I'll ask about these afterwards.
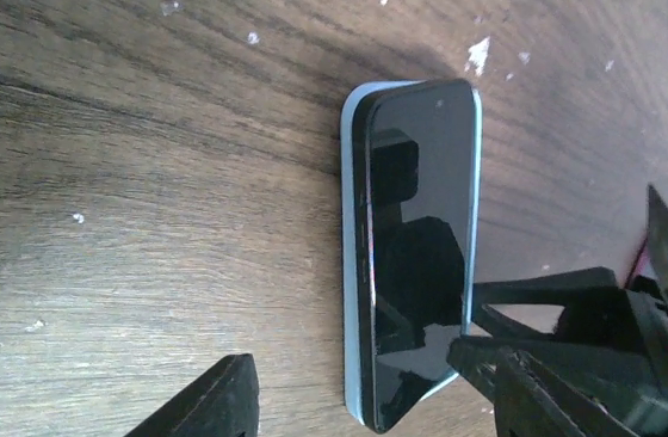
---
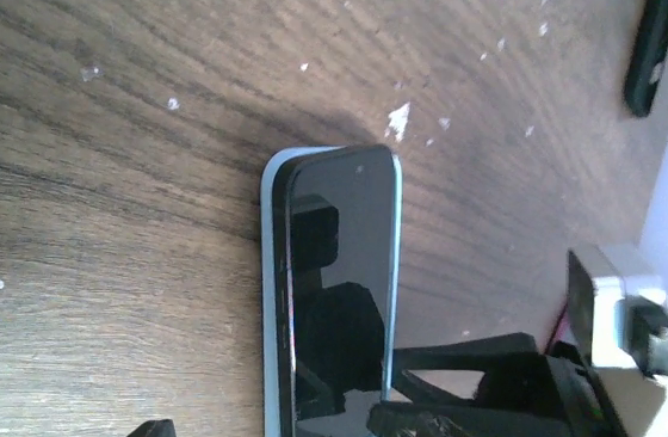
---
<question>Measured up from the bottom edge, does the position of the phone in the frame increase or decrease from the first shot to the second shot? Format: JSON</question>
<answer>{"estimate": "decrease"}</answer>
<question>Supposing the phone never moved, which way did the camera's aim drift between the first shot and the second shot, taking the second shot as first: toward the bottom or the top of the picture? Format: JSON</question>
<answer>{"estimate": "the bottom"}</answer>
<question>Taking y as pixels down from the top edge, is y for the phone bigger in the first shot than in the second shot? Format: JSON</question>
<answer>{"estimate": "no"}</answer>
